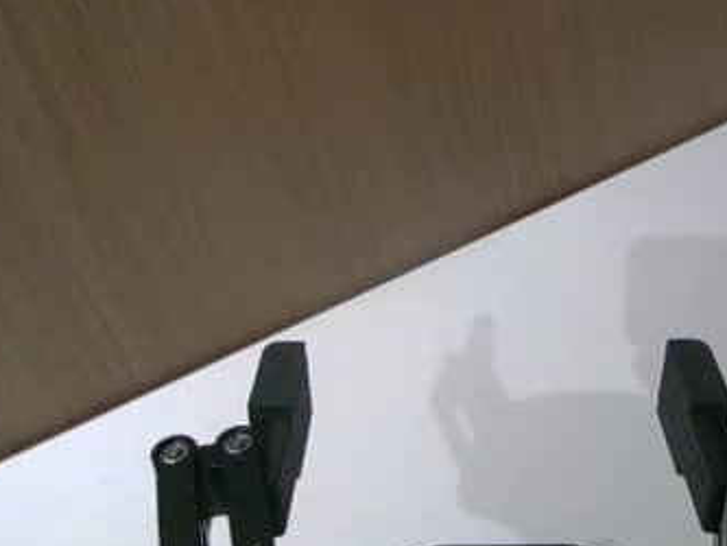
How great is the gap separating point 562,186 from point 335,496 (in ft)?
0.70

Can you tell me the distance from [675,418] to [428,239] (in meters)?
0.29

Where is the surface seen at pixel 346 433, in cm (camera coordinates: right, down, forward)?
(-0.6, 6.5, 36.4)

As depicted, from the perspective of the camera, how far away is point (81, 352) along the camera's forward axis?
0.40m

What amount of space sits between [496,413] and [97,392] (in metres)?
0.18

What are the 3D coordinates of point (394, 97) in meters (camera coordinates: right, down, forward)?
(0.014, -0.081, 0.391)

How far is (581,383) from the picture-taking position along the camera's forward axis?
34.6 cm

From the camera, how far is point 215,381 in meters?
0.42

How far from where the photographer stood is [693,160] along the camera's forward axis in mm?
453

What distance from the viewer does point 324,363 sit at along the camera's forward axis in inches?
15.89

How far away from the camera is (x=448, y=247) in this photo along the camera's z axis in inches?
17.65

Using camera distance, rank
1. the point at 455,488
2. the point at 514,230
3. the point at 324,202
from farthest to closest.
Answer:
the point at 514,230, the point at 324,202, the point at 455,488

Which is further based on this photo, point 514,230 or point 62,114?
point 514,230

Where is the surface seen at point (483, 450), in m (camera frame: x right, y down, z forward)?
(0.046, 0.068, 0.333)

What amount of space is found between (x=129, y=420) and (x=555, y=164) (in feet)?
0.80

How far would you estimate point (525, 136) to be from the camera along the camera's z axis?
0.43m

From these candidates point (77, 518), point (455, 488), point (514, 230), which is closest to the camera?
point (455, 488)

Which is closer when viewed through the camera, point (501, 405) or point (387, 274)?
point (501, 405)

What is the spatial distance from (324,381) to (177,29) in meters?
0.16

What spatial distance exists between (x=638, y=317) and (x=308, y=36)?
0.611ft

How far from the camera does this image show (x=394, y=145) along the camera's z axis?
404mm

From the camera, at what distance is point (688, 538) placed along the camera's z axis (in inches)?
10.79

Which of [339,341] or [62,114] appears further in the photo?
[339,341]
